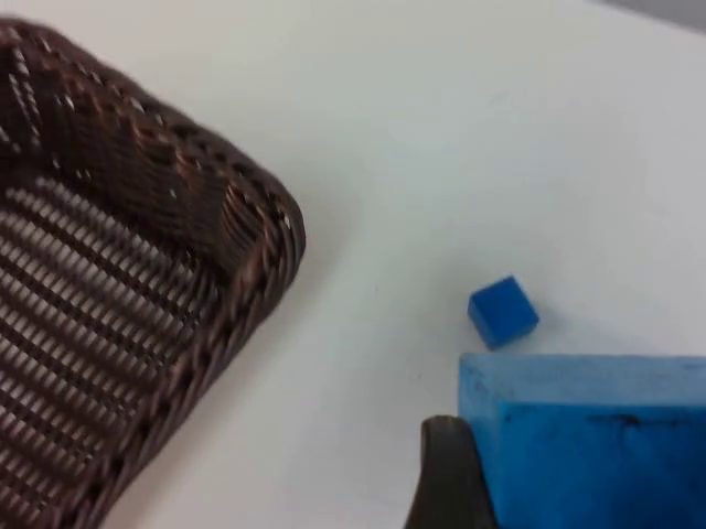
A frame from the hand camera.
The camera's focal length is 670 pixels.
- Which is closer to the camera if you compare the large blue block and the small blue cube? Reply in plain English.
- It's the large blue block.
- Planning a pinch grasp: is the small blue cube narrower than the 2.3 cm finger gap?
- no
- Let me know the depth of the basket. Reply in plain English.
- It's about 41.2 cm away.
